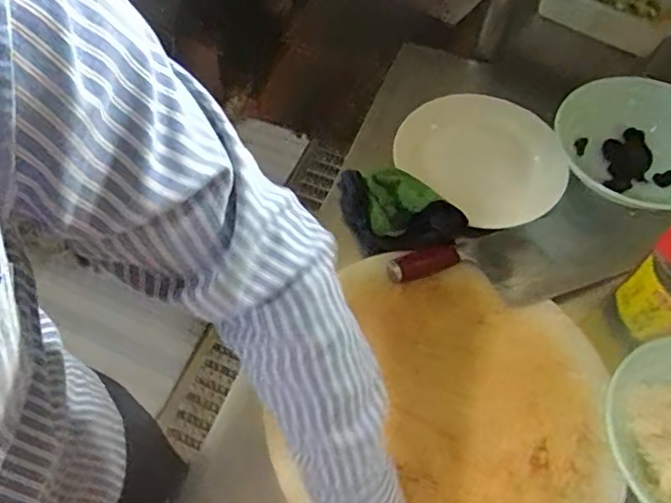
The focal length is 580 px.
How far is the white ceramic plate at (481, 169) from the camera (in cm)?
86.9
